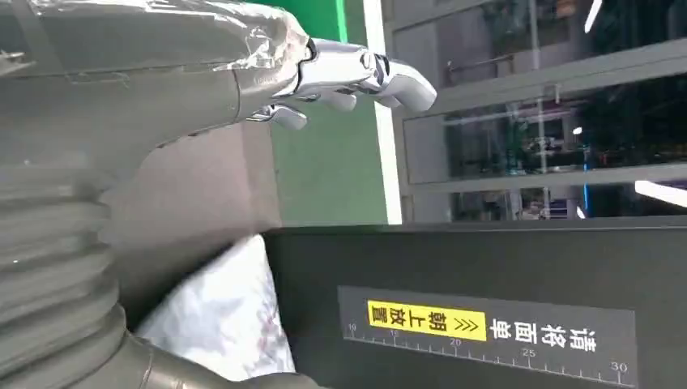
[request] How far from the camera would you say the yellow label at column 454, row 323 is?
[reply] 25.4 cm
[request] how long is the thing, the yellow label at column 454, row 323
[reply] 9.0 cm
